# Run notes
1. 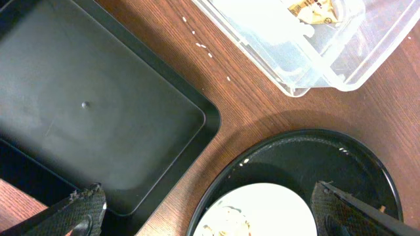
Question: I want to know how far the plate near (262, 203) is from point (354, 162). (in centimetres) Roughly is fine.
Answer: 17

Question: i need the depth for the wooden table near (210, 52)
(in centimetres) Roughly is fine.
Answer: 28

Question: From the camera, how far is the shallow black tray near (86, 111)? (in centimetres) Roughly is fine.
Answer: 25

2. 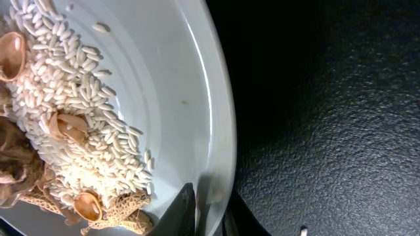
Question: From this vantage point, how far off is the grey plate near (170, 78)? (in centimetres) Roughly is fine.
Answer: 9

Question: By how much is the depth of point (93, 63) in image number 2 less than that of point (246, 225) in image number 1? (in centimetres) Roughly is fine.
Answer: 19

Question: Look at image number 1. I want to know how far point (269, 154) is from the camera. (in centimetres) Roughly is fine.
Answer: 30

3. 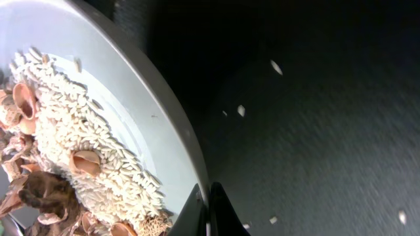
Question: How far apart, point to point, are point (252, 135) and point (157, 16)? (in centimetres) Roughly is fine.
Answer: 10

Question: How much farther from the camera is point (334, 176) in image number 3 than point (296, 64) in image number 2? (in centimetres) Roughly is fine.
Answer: 5

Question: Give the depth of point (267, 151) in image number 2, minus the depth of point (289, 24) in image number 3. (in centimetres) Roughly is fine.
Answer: -2

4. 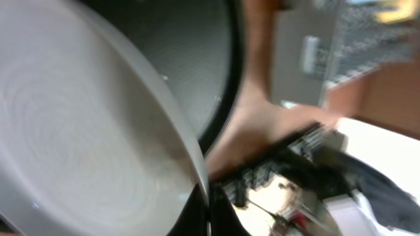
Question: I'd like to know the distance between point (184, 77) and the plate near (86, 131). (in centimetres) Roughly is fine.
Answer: 17

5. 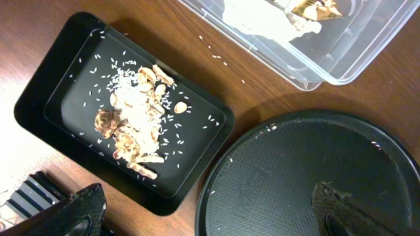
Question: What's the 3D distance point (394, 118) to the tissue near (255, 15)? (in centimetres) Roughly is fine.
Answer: 28

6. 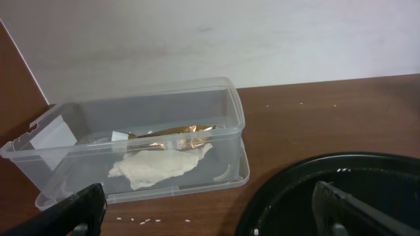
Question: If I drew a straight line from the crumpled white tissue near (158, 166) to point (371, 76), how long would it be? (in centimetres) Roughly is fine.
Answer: 62

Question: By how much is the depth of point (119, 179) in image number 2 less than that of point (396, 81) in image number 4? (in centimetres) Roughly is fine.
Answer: 61

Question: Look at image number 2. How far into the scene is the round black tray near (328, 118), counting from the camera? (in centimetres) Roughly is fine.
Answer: 7

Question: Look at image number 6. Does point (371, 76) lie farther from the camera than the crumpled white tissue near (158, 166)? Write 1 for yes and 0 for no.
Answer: 1

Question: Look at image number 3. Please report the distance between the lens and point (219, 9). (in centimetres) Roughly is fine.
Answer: 12

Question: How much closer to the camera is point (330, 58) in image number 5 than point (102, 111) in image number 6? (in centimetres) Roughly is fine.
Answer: 10

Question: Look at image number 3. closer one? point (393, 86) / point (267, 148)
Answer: point (393, 86)

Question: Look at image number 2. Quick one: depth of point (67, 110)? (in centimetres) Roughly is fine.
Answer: 11

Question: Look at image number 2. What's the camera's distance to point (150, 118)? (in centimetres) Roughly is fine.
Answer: 10

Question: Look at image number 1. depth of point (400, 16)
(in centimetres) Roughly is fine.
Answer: 23

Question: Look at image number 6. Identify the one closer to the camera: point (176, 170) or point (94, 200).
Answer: point (94, 200)

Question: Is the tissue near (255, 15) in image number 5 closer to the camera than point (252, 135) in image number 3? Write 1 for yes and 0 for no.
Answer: 0

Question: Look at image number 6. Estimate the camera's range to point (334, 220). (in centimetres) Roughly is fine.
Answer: 8

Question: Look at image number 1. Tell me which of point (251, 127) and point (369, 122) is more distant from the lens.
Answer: point (369, 122)

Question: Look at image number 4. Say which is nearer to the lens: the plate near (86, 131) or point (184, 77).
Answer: plate near (86, 131)

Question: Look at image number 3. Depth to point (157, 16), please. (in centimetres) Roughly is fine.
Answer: 14

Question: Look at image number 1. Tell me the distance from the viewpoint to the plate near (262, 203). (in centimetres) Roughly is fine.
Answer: 30

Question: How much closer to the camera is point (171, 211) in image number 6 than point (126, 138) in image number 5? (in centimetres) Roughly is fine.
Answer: 5

